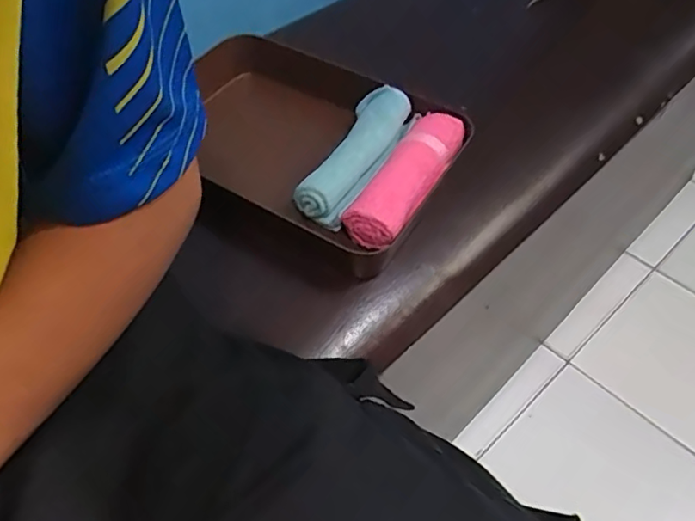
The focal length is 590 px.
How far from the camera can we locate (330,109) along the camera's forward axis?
0.575m

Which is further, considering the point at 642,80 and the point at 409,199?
the point at 642,80

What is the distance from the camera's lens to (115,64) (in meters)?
0.227

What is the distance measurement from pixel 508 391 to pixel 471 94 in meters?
0.561

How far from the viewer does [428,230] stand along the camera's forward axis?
1.709 ft

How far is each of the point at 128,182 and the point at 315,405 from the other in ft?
0.483

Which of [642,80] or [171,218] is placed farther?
[642,80]

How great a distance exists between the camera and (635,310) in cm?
132.2

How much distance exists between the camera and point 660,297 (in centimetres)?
124.5

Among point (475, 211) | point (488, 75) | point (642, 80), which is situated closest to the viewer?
point (475, 211)

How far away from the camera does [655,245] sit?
156.3cm

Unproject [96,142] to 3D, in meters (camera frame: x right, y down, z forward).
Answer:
(-0.105, -0.049, 0.246)

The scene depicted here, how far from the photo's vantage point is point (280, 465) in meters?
0.290

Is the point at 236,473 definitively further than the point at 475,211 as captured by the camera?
No

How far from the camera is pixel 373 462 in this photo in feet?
0.988

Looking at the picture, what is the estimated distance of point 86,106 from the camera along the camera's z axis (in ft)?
0.777

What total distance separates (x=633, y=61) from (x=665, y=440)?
23.96 inches

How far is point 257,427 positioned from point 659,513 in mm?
915

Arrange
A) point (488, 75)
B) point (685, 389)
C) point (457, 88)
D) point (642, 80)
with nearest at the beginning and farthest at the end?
point (642, 80) < point (488, 75) < point (457, 88) < point (685, 389)

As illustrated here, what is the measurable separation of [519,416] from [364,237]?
0.698m

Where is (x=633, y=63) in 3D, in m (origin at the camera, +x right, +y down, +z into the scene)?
(0.363, -0.250, 0.745)

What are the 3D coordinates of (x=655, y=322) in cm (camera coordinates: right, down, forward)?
(68.1, 13.8, 129.8)

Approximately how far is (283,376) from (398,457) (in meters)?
0.076
